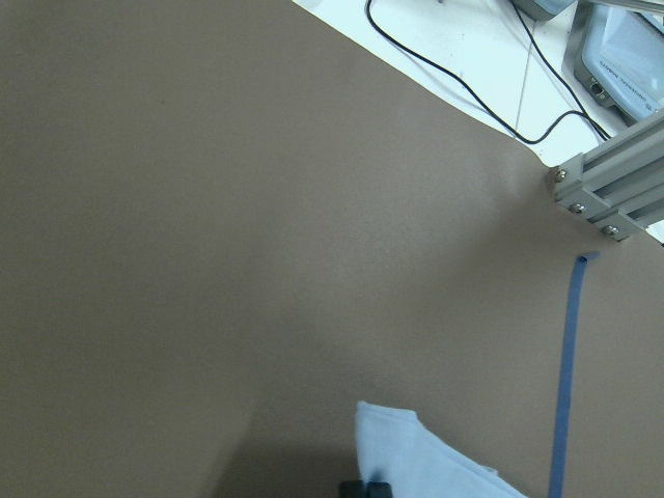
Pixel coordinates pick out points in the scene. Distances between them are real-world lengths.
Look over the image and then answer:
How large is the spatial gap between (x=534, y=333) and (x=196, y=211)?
0.814 feet

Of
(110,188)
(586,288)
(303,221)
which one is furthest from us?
(586,288)

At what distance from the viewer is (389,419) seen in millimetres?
217

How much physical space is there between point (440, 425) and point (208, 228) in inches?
6.88

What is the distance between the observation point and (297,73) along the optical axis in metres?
0.32

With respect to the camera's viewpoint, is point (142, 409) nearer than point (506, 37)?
Yes

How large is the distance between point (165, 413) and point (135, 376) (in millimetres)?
22

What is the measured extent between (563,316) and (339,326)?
19.6 cm

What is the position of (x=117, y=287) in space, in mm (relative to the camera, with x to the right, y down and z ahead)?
(-100, 17, 224)

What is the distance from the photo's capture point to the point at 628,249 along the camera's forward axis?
437 mm

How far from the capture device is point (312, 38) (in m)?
0.33

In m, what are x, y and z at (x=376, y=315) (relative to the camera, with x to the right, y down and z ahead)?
(0.026, 0.038, 0.286)

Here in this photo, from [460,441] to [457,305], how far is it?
8.4 cm

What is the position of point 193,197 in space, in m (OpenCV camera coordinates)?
(-0.074, -0.029, 0.256)

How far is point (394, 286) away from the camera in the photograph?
30.0cm

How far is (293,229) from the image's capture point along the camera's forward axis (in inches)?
10.97

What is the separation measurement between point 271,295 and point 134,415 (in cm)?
8.7

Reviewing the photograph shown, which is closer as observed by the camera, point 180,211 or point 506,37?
point 180,211

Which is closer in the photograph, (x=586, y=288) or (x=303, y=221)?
(x=303, y=221)

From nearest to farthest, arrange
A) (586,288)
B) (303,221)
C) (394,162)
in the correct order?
(303,221)
(394,162)
(586,288)

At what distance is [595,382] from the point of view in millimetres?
360

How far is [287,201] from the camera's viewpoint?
283 millimetres

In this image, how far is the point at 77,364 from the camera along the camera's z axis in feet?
0.68
